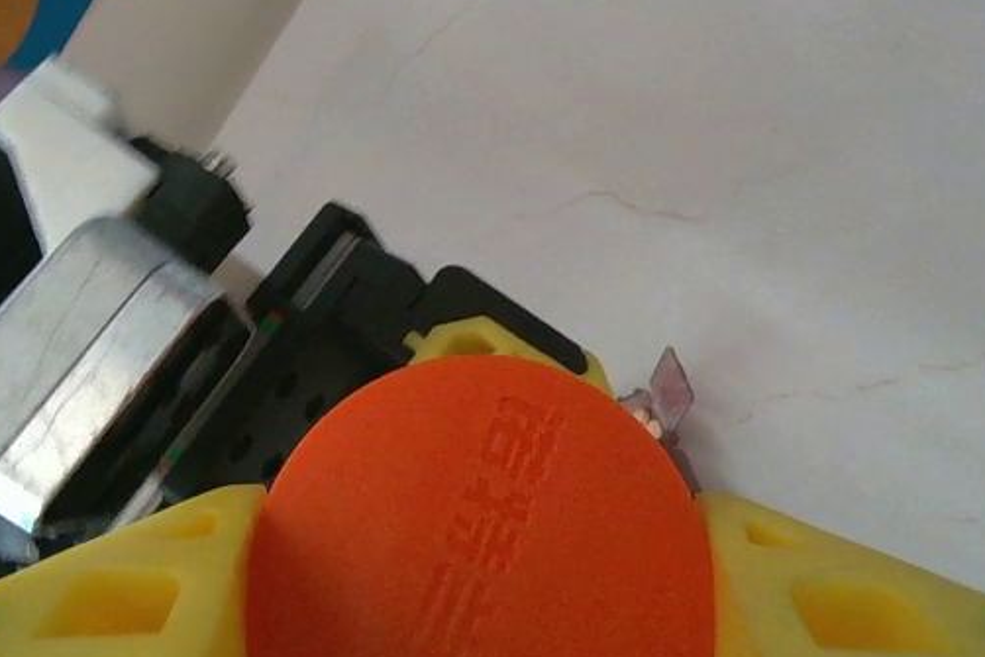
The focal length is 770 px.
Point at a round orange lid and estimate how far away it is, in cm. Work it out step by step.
Position in the image: (481, 554)
Edge pixels: (252, 544), (707, 544)
Span in pixels = 707 − 252 = 455 px
Actual span ≈ 4.4 cm
Depth = focal length × actual span / span in pixels = 770 × 4.4 / 455 = 7.4 cm
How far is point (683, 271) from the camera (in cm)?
40.7
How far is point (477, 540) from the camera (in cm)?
7.3
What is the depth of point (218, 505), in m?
0.08
